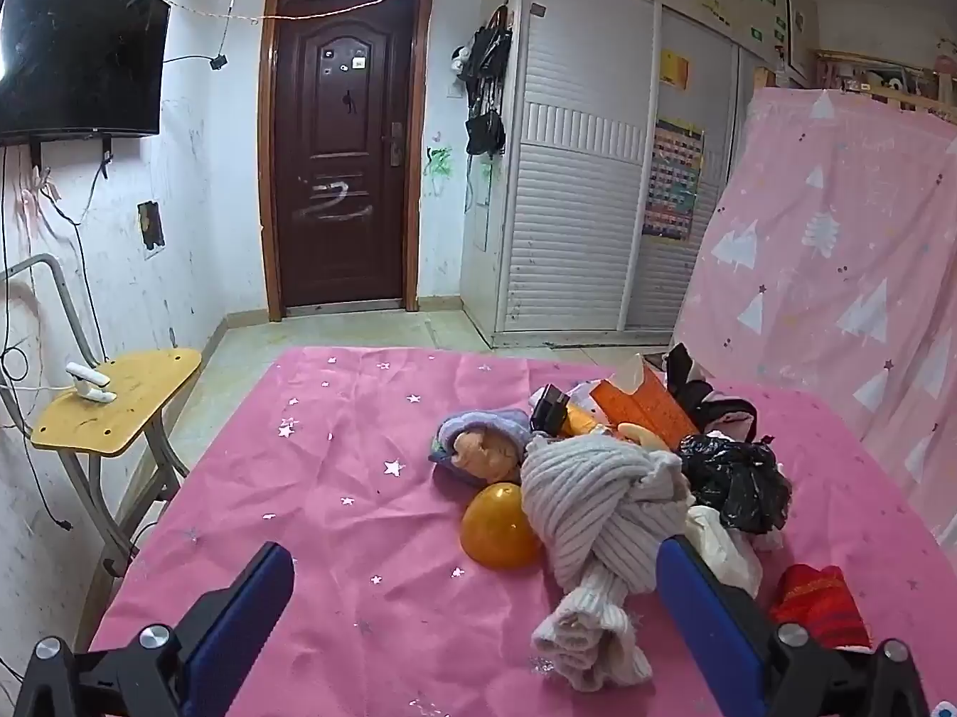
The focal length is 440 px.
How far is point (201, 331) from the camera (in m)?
1.887
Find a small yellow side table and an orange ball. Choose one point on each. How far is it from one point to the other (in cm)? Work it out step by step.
Small yellow side table: at (121, 400), depth ≈ 65.0 cm
Orange ball: at (501, 524), depth ≈ 20.1 cm
Offset in the image plane ≈ 70.3 cm
Depth offset = 65.0 - 20.1 = 44.9 cm
Distance = sqrt(offset in the image plane^2 + depth offset^2) = sqrt(70.3^2 + 44.9^2) = 83.4 cm
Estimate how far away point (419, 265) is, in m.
2.468
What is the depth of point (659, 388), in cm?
24.3
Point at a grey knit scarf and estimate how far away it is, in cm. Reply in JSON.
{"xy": [601, 528], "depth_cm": 16.5}
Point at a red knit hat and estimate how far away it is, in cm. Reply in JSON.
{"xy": [818, 602], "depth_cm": 15.8}
